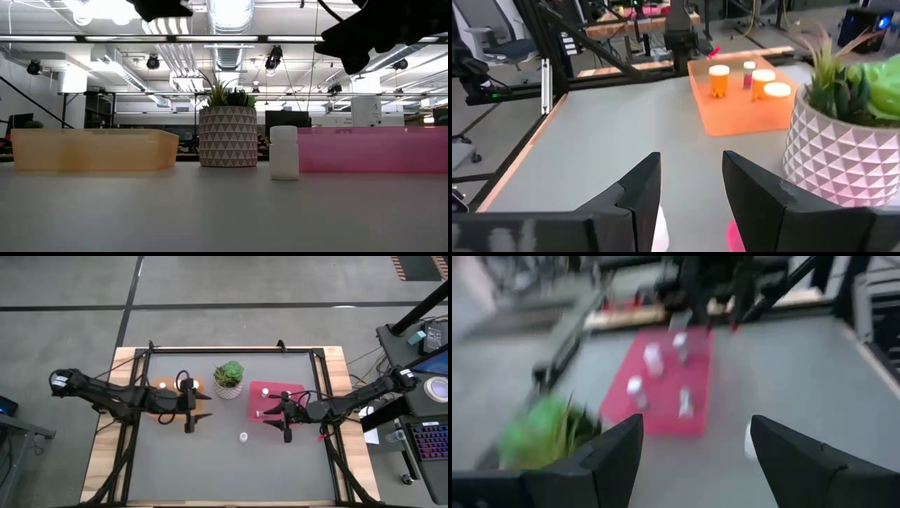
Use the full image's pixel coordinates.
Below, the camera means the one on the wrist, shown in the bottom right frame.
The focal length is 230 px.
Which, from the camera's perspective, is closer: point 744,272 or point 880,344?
point 744,272

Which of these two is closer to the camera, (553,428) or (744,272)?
(553,428)

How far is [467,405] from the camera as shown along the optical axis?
1920 millimetres

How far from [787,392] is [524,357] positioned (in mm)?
2607

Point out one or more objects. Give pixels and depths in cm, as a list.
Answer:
- pink-red bin (661, 396): 46.9 cm

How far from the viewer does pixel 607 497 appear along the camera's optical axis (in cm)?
6.6

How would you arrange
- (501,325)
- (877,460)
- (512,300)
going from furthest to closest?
(512,300)
(501,325)
(877,460)

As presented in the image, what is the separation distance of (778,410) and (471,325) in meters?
4.151

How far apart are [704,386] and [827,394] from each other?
0.224 m

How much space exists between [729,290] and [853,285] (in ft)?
1.258

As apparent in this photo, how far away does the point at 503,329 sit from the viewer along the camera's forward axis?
2.834 metres

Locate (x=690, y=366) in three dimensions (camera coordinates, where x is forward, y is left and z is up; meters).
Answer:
(0.518, -0.028, 0.041)

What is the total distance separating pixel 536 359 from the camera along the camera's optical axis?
223.6cm

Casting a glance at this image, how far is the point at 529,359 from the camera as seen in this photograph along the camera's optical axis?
88.89 inches

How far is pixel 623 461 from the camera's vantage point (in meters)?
0.079

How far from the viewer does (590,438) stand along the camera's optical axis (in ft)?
0.866

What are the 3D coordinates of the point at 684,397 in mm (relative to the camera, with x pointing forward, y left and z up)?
(429, -13, -26)

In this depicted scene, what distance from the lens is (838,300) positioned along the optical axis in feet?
1.772
